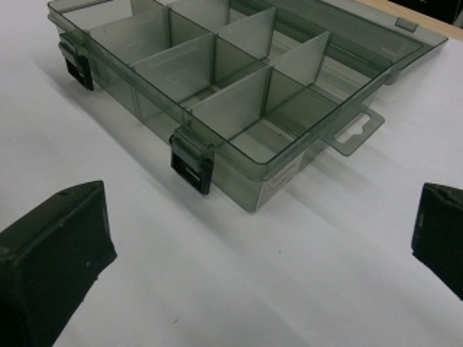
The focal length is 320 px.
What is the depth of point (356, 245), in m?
0.16
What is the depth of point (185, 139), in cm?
15.2
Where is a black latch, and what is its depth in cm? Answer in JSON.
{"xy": [190, 159], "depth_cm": 15.5}
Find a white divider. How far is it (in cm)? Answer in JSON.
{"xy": [248, 32], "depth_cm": 22.8}
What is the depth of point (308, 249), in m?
0.16
